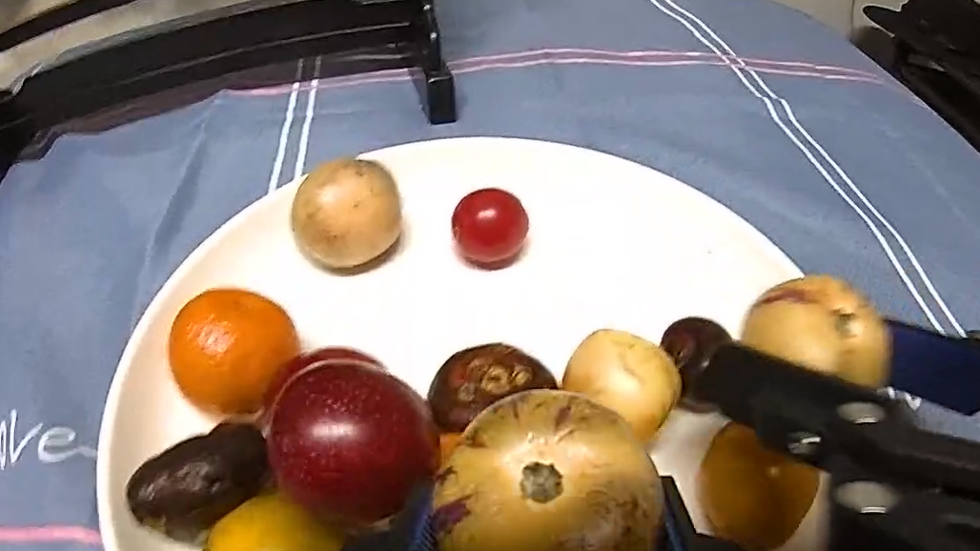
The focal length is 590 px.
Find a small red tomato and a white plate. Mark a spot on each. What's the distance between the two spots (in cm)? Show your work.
Small red tomato: pixel (490, 227), depth ≈ 22.4 cm
White plate: pixel (638, 232), depth ≈ 24.5 cm
Gap in the image plane ≈ 6.1 cm
Depth gap = 24.5 - 22.4 = 2.1 cm
Total distance = √(gap in the image plane² + depth gap²) = √(6.1² + 2.1²) = 6.5 cm
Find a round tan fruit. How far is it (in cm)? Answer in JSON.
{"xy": [547, 489], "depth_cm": 9.9}
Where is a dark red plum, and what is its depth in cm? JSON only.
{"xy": [352, 441], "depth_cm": 11.7}
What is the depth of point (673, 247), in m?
0.241
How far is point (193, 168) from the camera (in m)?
0.277
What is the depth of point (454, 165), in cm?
24.6
